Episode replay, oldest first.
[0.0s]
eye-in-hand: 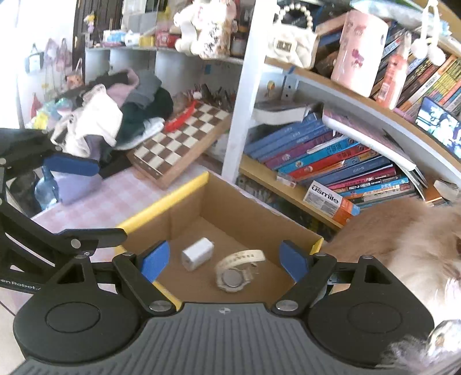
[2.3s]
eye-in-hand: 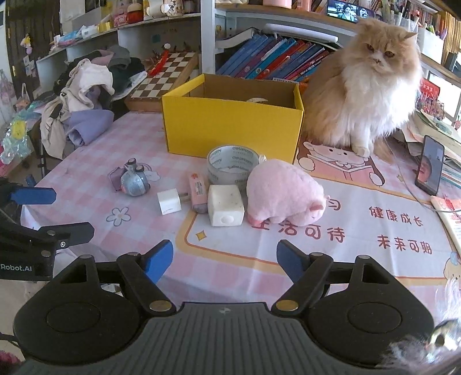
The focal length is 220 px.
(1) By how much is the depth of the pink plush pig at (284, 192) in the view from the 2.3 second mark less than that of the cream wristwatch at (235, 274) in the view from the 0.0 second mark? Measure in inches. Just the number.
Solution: 4
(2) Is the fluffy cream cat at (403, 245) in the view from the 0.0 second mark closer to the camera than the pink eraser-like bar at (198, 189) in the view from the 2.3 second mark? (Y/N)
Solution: Y
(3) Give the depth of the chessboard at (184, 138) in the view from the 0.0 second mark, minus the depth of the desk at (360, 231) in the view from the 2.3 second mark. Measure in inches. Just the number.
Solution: 10
